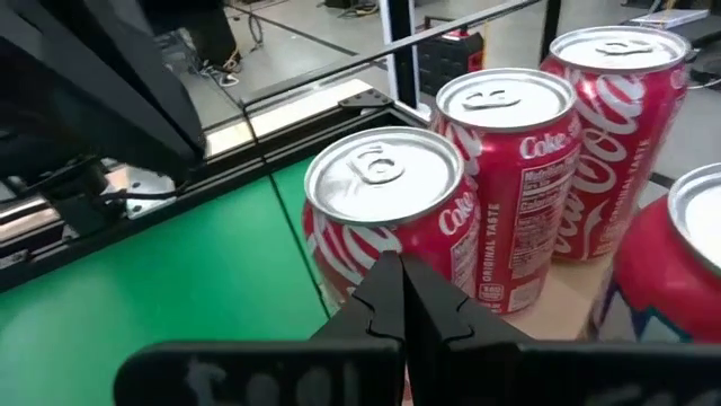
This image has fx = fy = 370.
point x=126, y=104 range from camera (centimeters): 10.6
point x=554, y=268 depth (centimeters): 22.9
point x=297, y=141 depth (centimeters): 48.6
point x=310, y=51 distance from viewpoint (centimeters): 345.0
point x=375, y=26 distance from viewpoint (centimeters): 374.6
depth of point x=409, y=64 (centimeters): 213.4
point-to-point distance point x=310, y=51–point x=409, y=64 (centimeters): 165.3
point x=126, y=218 depth estimate (centimeters): 39.5
